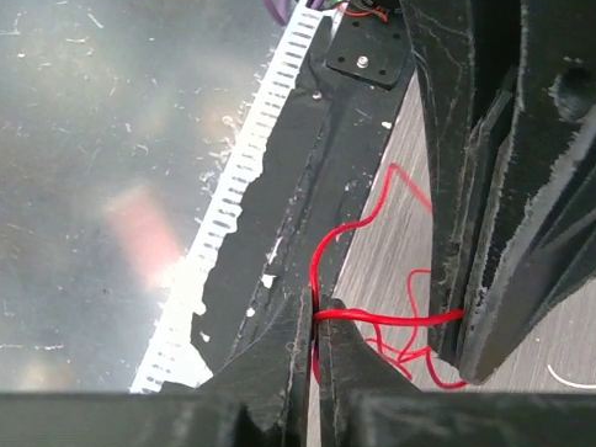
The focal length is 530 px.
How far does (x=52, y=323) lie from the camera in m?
0.463

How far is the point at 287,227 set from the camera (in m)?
0.468

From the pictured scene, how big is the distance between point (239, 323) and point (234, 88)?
219mm

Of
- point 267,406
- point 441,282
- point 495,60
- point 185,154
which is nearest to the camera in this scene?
point 267,406

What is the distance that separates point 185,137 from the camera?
1.636ft

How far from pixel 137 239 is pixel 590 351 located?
0.396 meters

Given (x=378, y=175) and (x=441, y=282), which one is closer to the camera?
(x=441, y=282)

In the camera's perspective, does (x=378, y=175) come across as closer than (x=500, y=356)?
No

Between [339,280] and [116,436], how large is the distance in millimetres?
424

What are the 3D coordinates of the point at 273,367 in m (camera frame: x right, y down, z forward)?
(-0.004, 0.025, 0.091)

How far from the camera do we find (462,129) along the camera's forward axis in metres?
0.112

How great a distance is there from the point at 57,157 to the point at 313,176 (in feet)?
0.782

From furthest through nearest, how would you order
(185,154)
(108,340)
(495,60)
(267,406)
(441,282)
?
1. (185,154)
2. (108,340)
3. (441,282)
4. (495,60)
5. (267,406)

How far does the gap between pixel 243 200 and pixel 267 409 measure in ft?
1.346

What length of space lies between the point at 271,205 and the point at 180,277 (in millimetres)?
101

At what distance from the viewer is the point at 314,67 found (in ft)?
1.661

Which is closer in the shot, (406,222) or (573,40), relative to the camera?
(573,40)

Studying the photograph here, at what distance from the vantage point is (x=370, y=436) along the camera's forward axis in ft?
0.110

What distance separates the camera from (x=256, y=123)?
49.6 centimetres

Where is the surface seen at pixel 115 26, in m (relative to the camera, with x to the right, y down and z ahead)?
(-0.178, -0.192, 0.538)

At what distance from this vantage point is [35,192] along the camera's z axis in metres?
0.497

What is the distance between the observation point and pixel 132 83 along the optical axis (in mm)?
519

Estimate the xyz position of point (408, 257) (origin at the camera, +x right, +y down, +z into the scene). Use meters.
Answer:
(0.095, 0.030, 0.454)
